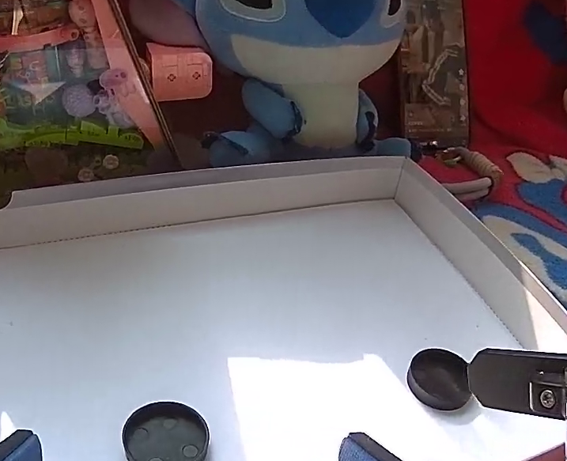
the point at (51, 127) camera range (cm)	33.6
greater camera distance (the point at (401, 425), the white tray at pixel (168, 185))	white tray at pixel (168, 185)
the point at (392, 379) observed depth (cm)	26.5
